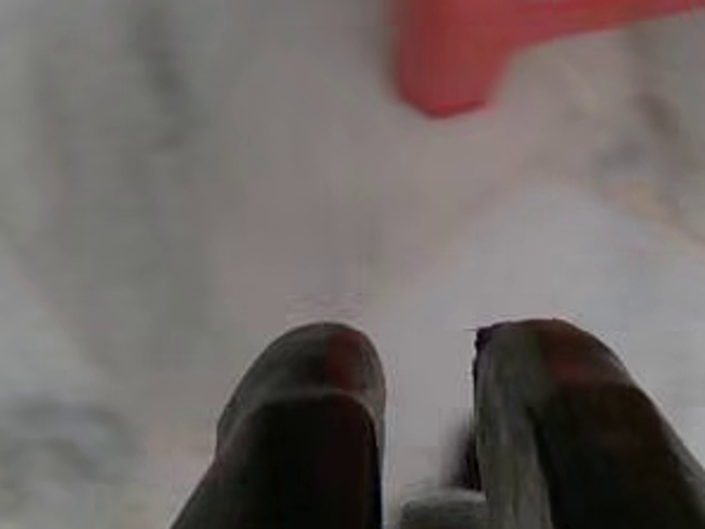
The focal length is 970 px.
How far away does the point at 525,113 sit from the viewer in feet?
2.06

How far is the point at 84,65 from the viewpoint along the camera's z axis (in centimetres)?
67.8

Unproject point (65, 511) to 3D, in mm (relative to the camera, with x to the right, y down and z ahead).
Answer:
(-191, 165, 651)

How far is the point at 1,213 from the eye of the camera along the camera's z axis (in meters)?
0.67

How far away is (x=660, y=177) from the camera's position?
617 mm

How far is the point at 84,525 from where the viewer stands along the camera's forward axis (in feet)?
2.13

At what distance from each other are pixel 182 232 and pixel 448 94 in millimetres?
201

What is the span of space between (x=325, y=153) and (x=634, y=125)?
20.2 centimetres

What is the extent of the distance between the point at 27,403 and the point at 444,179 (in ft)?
1.04

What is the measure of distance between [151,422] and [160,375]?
1.26 inches

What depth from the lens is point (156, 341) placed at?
64.9 centimetres

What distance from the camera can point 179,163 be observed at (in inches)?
25.81

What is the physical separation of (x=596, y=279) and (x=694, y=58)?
6.18 inches

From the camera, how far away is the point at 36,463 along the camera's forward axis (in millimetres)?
655

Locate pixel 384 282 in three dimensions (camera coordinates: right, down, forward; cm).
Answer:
(2.1, 1.2, 63.2)

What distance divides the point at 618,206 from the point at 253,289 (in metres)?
0.24

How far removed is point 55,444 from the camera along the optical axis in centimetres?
65.4

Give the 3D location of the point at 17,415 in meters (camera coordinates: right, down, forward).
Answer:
(-0.224, 0.102, 0.659)
